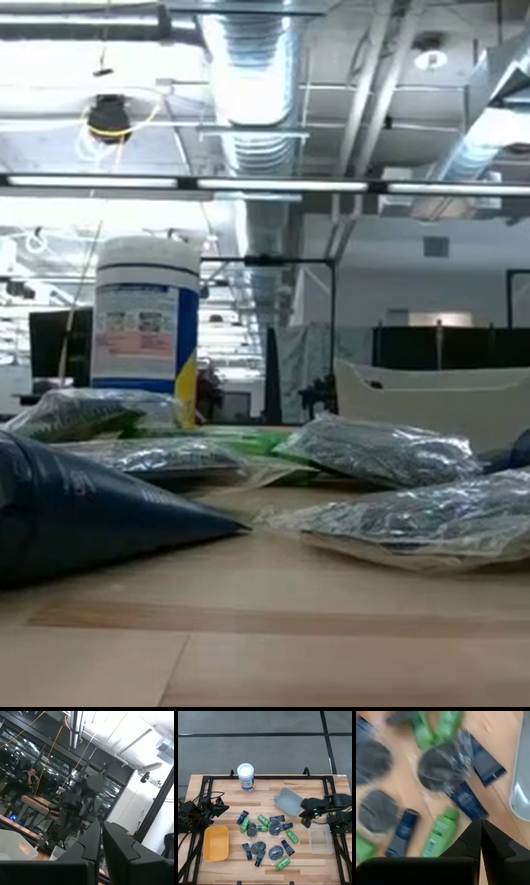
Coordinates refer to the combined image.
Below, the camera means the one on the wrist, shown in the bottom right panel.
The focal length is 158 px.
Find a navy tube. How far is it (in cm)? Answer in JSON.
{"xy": [465, 800], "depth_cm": 25.6}
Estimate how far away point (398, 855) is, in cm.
28.4
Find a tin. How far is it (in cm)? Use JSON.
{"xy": [437, 768], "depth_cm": 28.1}
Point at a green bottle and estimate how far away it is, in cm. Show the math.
Location: (439, 831)
Opposite edges: (432, 829), (452, 838)
Span in pixels = √((452 − 432)² + (838 − 829)²) = 22 px
Physical span ≈ 3.6 cm
Distance = focal length × physical span / span in pixels = 158 × 3.6 / 22 = 25.9 cm
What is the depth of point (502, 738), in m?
0.284
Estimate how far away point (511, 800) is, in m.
0.262
